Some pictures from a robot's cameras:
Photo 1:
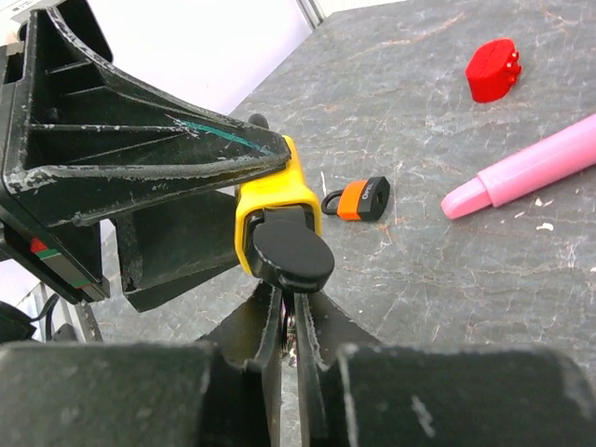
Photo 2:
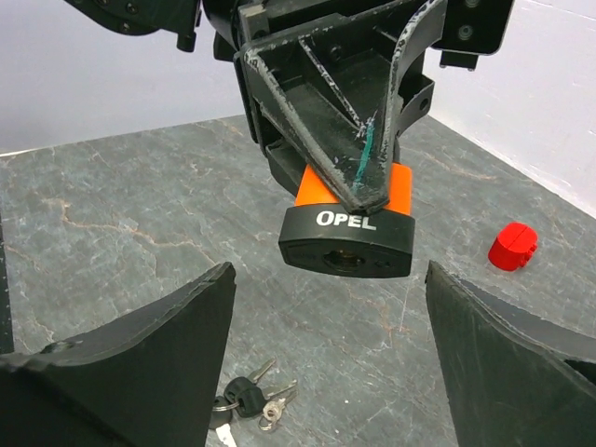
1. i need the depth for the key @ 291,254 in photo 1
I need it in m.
0.113 m
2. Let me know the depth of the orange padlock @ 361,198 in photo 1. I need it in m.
0.388 m
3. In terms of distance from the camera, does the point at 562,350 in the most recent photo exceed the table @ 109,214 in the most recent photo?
no
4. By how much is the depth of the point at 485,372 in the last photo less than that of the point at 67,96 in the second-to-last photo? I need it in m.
0.062 m
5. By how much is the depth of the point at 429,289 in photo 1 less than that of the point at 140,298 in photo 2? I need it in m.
0.086 m
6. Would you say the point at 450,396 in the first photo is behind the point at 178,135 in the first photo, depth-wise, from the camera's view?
no
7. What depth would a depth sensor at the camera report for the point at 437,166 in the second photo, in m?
0.636 m
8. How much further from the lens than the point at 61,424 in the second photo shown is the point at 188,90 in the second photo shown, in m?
0.654 m
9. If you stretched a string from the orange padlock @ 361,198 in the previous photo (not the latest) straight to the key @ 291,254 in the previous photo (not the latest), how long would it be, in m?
0.284 m
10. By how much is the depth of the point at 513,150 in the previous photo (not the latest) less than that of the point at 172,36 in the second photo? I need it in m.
0.290 m
